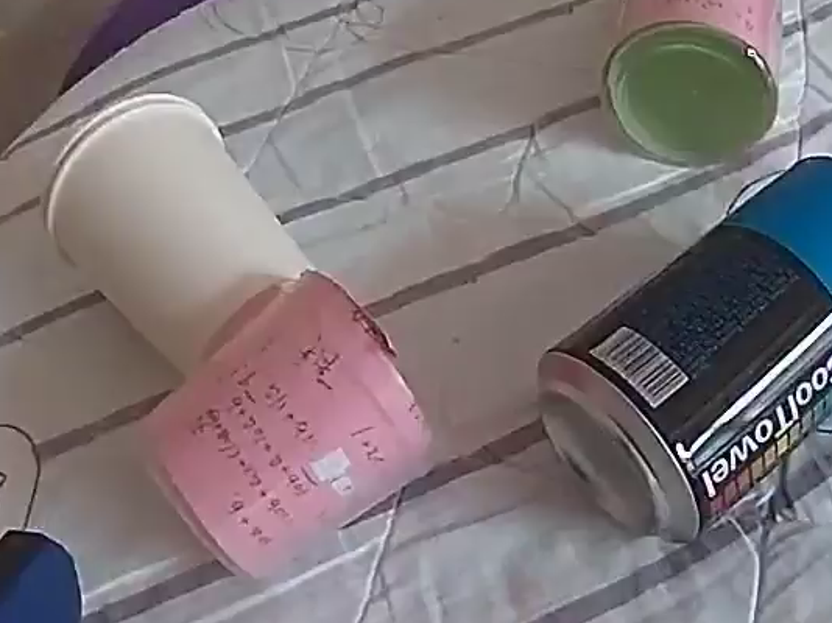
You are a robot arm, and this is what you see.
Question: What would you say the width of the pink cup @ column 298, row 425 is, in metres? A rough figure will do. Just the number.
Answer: 0.07

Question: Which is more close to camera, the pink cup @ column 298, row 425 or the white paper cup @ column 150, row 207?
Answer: pink cup

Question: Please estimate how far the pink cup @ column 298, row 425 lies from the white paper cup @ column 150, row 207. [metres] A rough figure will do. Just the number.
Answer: 0.10

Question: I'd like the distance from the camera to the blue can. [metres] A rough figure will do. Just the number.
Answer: 0.23

